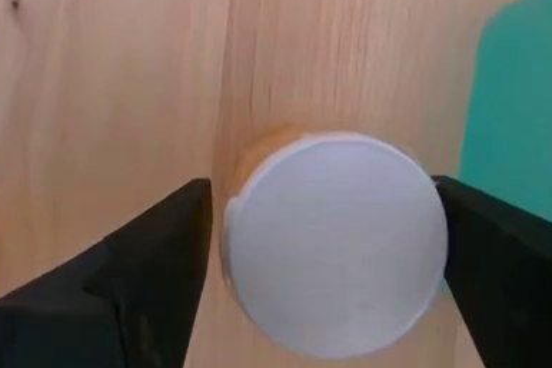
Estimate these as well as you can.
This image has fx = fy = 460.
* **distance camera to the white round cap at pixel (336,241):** 88 mm.
